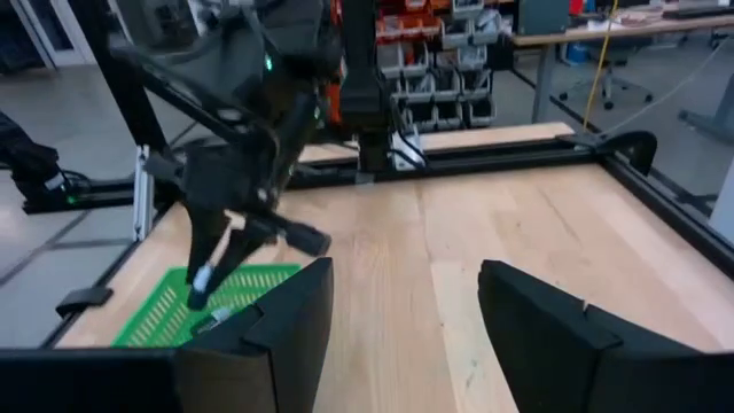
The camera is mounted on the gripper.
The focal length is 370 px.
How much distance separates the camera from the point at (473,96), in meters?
About 2.146 m.
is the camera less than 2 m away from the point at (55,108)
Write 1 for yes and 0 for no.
0
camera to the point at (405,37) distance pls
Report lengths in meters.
Somewhere near 2.027 m.
